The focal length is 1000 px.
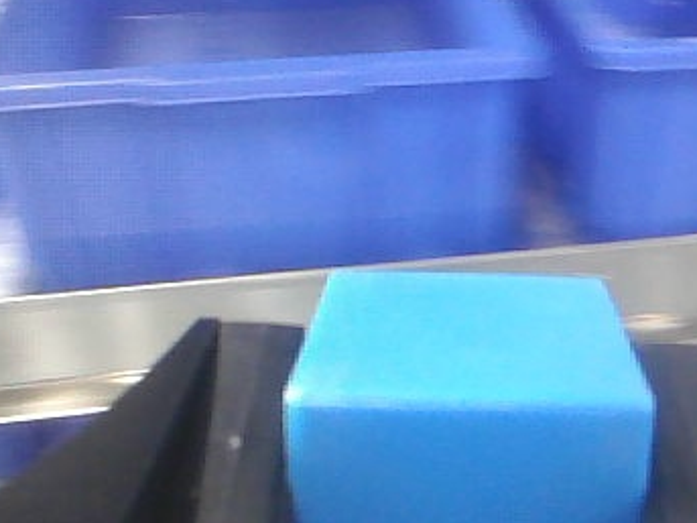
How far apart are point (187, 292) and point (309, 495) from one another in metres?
0.577

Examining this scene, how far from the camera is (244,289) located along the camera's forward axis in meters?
0.678

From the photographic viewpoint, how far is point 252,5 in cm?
113.2

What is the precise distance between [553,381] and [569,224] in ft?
2.178

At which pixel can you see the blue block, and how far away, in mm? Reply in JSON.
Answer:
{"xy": [470, 438], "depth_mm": 95}

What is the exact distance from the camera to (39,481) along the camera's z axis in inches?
3.37

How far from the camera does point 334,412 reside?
0.311 feet

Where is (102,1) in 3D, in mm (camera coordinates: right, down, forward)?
(-243, -259, 1008)

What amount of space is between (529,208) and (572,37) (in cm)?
13.8

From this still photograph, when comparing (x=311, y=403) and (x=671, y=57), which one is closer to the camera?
(x=311, y=403)

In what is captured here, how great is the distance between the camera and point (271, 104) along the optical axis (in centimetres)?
62.8

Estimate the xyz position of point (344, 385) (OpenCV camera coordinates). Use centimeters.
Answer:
(0.0, 1.2, 9.6)

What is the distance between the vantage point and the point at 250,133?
63.6cm

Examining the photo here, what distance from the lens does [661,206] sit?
0.703 meters

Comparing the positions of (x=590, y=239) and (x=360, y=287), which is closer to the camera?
(x=360, y=287)

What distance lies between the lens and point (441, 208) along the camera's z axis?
691 mm

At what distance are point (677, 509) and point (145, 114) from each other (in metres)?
0.565

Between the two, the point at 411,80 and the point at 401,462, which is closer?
the point at 401,462
